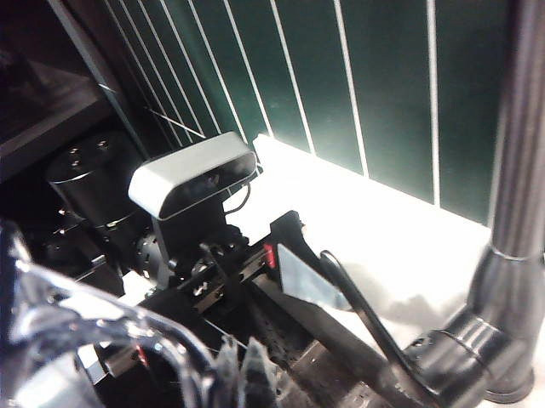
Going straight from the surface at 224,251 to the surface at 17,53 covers 0.88 metres.
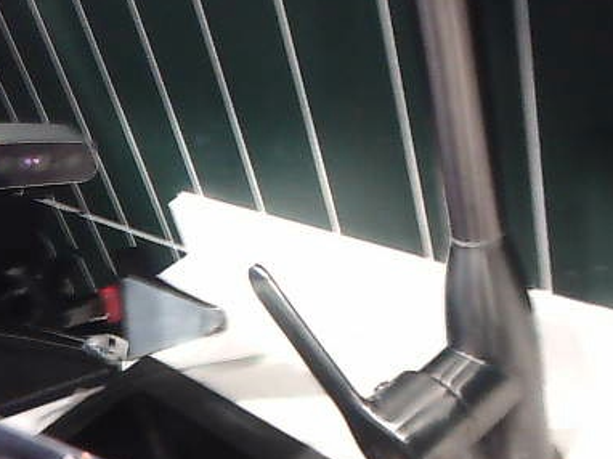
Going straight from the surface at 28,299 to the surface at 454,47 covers 0.23 metres.
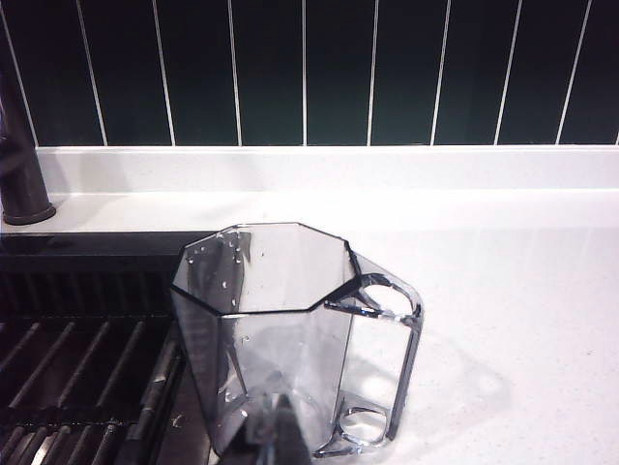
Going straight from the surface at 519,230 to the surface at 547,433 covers 0.27 metres.
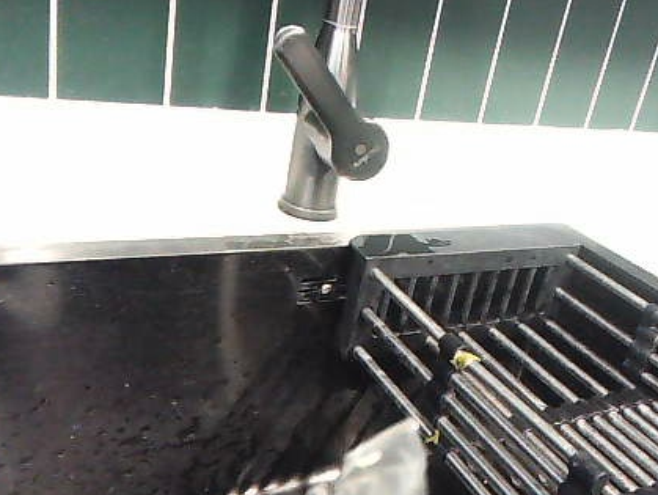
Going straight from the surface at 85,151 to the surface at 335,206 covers 0.18 metres.
